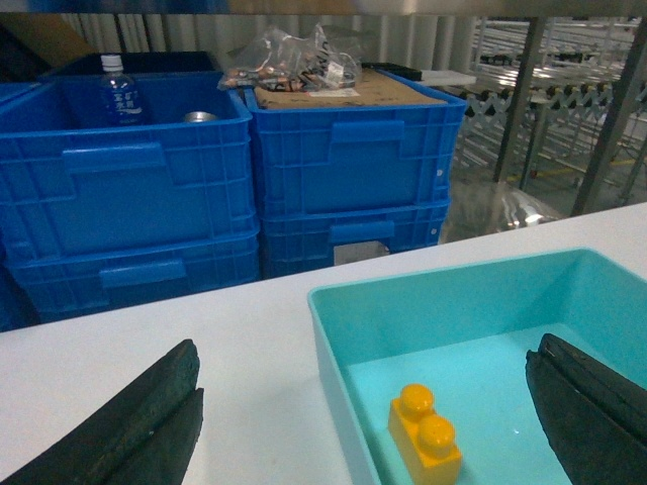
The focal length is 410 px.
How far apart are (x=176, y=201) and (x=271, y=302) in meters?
0.175

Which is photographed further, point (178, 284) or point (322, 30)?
point (322, 30)

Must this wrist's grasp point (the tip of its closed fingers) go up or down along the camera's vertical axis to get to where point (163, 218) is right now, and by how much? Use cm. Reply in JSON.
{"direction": "up", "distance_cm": 6.7}

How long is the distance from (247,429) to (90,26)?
1831mm

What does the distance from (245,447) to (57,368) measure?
0.230 m

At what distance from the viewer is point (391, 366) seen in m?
0.416

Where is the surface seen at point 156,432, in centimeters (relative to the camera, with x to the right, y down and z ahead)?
(-3.4, 3.5, 8.0)

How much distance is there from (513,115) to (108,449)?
1.626m

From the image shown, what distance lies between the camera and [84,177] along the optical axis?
46.9cm

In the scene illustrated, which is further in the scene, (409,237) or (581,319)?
(409,237)

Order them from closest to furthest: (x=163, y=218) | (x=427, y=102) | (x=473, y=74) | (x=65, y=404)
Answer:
1. (x=65, y=404)
2. (x=163, y=218)
3. (x=427, y=102)
4. (x=473, y=74)

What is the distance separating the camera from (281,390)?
393mm

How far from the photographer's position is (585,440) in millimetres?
85

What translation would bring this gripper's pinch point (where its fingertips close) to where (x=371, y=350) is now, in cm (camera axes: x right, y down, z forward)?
(3.1, 7.6, 31.5)

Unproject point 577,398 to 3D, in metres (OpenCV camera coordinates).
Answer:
(0.052, 0.031, 0.086)

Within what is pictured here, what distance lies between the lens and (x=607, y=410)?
0.079 metres

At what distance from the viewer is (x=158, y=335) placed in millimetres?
464

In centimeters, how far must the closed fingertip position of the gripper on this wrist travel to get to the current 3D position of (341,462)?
27.0

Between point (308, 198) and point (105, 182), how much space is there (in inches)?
10.48

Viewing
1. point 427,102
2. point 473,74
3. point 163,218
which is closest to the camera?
point 163,218

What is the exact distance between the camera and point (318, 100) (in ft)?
2.173

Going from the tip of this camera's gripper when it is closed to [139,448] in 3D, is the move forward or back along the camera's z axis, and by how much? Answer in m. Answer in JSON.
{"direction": "back", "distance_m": 0.026}

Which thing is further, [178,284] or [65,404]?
[178,284]

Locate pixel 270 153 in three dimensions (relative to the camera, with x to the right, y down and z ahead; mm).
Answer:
(-85, -138, 565)

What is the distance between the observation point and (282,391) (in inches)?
15.44

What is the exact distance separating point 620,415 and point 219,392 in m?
0.371

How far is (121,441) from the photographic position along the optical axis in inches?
2.71
